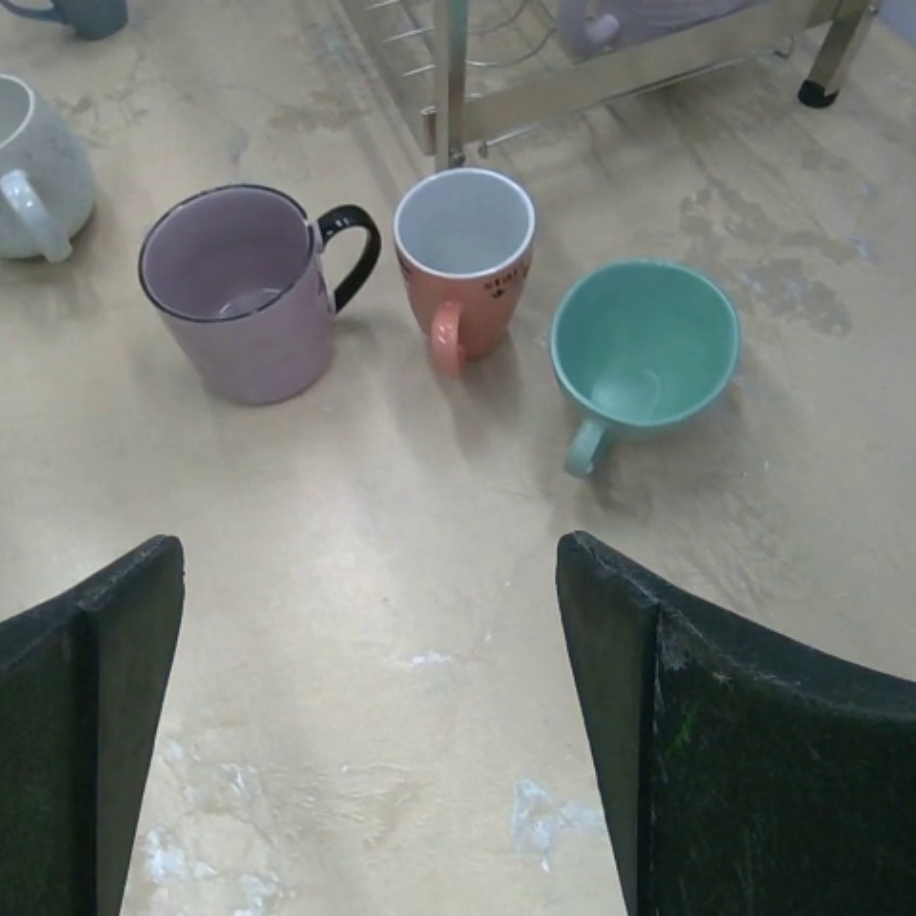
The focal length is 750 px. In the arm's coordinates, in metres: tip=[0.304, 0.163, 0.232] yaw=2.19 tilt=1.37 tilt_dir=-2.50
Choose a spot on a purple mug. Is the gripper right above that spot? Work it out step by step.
Purple mug: at (231, 262)
Going straight down, the gripper lands at: (426, 720)
Gap right in the image ~ -0.098 m
Gap up in the image ~ 0.242 m
Image right, in the arm's axes = (cos(yaw), sin(yaw)) = (cos(2.19), sin(2.19)) = (-0.580, 0.814)
Image up, in the arm's axes = (-sin(yaw), cos(yaw)) = (-0.814, -0.580)
Move = gap right * image right + gap up * image up = -0.098 * (-0.580, 0.814) + 0.242 * (-0.814, -0.580) = (-0.140, -0.220) m
Goal = tip + move = (0.304, 0.163) + (-0.140, -0.220) = (0.164, -0.057) m
Length of the move = sqrt((-0.140)**2 + (-0.220)**2) = 0.261 m
Lined up (within 0.02 m)? 0.261 >= 0.02, so no
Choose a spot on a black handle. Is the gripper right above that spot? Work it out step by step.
Black handle: at (342, 218)
Going straight down, the gripper lands at: (426, 720)
Gap right in the image ~ -0.030 m
Gap up in the image ~ 0.234 m
Image right, in the arm's axes = (cos(yaw), sin(yaw)) = (cos(2.19), sin(2.19)) = (-0.580, 0.814)
Image up, in the arm's axes = (-sin(yaw), cos(yaw)) = (-0.814, -0.580)
Move = gap right * image right + gap up * image up = -0.030 * (-0.580, 0.814) + 0.234 * (-0.814, -0.580) = (-0.173, -0.160) m
Goal = tip + move = (0.304, 0.163) + (-0.173, -0.160) = (0.131, 0.003) m
Length of the move = sqrt((-0.173)**2 + (-0.160)**2) = 0.236 m
Lined up (within 0.02 m)? 0.236 >= 0.02, so no
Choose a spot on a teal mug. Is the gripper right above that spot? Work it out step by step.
Teal mug: at (647, 338)
Going straight down, the gripper lands at: (426, 720)
Gap right in the image ~ 0.125 m
Gap up in the image ~ 0.185 m
Image right, in the arm's axes = (cos(yaw), sin(yaw)) = (cos(2.19), sin(2.19)) = (-0.580, 0.814)
Image up, in the arm's axes = (-sin(yaw), cos(yaw)) = (-0.814, -0.580)
Move = gap right * image right + gap up * image up = 0.125 * (-0.580, 0.814) + 0.185 * (-0.814, -0.580) = (-0.223, -0.006) m
Goal = tip + move = (0.304, 0.163) + (-0.223, -0.006) = (0.081, 0.157) m
Length of the move = sqrt((-0.223)**2 + (-0.006)**2) = 0.223 m
Lined up (within 0.02 m)? 0.223 >= 0.02, so no
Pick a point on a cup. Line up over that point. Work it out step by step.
Cup: at (464, 224)
Going straight down, the gripper lands at: (426, 720)
Gap right in the image ~ 0.033 m
Gap up in the image ~ 0.233 m
Image right, in the arm's axes = (cos(yaw), sin(yaw)) = (cos(2.19), sin(2.19)) = (-0.580, 0.814)
Image up, in the arm's axes = (-sin(yaw), cos(yaw)) = (-0.814, -0.580)
Move = gap right * image right + gap up * image up = 0.033 * (-0.580, 0.814) + 0.233 * (-0.814, -0.580) = (-0.209, -0.108) m
Goal = tip + move = (0.304, 0.163) + (-0.209, -0.108) = (0.095, 0.055) m
Length of the move = sqrt((-0.209)**2 + (-0.108)**2) = 0.235 m
Lined up already (within 0.02 m)? 0.235 >= 0.02, so no
